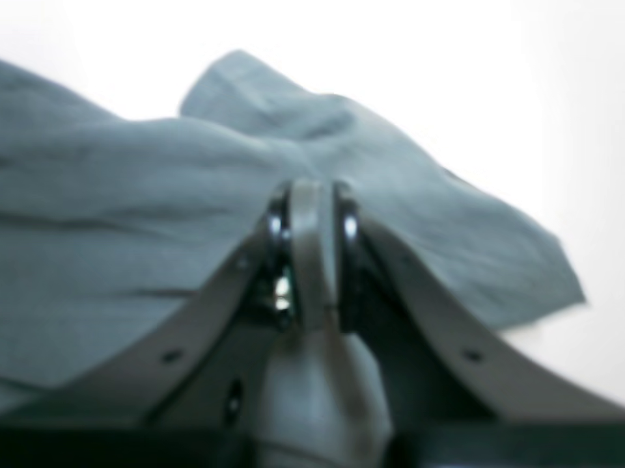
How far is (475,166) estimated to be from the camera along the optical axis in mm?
210

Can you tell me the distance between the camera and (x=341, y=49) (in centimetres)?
19.2

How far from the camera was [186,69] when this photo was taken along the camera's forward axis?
0.17 meters

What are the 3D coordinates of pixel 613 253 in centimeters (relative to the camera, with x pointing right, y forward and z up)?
(20.5, 23.4, -1.4)

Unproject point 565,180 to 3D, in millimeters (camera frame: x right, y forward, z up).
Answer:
(165, 226, 35)

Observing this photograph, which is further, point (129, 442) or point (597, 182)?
point (597, 182)

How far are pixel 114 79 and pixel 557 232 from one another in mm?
263

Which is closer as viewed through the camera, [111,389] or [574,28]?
[111,389]

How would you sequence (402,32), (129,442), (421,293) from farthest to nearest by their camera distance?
1. (402,32)
2. (421,293)
3. (129,442)

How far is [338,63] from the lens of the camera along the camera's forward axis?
19.1cm

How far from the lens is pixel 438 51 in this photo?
8.10 inches

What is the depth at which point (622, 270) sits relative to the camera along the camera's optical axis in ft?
0.77

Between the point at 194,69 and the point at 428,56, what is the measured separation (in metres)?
0.13

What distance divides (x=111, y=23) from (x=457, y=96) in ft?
0.60

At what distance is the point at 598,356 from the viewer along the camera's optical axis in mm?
229

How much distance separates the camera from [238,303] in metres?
0.07

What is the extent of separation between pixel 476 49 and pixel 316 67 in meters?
0.10
